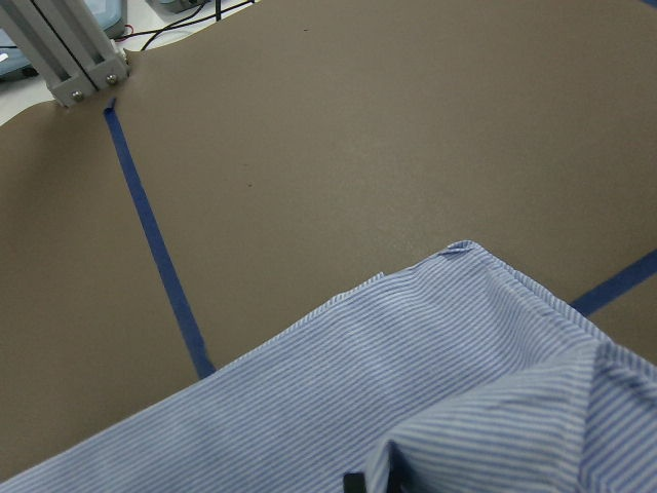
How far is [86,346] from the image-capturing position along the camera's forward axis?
0.286 metres

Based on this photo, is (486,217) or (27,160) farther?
(27,160)

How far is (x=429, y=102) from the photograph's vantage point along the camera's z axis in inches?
13.39

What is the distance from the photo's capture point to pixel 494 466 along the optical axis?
16.0cm

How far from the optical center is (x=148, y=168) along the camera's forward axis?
36.3 centimetres

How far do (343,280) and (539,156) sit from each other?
14.5 centimetres

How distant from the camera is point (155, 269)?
0.308 metres

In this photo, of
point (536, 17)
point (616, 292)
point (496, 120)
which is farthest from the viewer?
point (536, 17)

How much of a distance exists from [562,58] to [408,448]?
0.301 meters

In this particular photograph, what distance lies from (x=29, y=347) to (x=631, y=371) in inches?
12.88

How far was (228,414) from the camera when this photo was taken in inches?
9.38

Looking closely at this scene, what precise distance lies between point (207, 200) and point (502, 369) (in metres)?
0.219

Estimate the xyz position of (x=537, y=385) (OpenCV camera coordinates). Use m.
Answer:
(0.078, 0.053, 0.177)

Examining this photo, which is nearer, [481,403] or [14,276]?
[481,403]

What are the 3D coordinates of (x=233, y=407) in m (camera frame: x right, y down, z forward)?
(-0.049, 0.082, 0.240)

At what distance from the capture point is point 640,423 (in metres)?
0.186

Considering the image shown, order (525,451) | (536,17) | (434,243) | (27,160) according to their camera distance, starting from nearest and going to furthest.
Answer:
1. (525,451)
2. (434,243)
3. (536,17)
4. (27,160)

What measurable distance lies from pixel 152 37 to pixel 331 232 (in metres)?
0.533

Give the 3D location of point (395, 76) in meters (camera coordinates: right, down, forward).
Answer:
(0.050, -0.129, 0.363)

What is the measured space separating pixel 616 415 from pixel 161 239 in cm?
27.3

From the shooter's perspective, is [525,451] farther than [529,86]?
No

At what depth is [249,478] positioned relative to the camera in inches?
8.62

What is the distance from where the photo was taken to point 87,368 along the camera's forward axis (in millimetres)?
278
